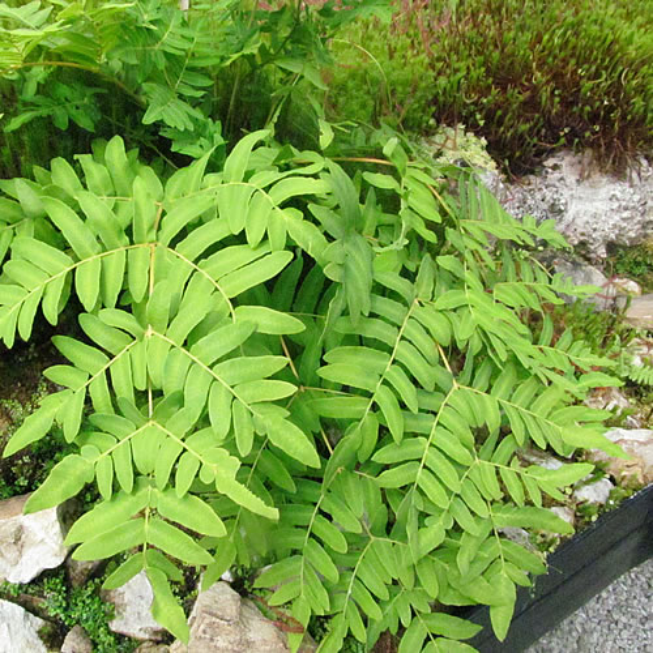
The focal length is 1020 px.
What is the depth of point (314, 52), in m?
1.40
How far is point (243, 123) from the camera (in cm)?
155.7
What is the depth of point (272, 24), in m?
1.41
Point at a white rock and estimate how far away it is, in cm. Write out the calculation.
Pixel: (135, 610)
Opposite edges: (126, 583), (143, 639)
Size in pixels = √((143 - 126)² + (639 - 583)²) = 59 px
True size ≈ 8.0 cm
Depth = focal length · true size / size in pixels = 1020 · 8.0 / 59 = 138.3 cm
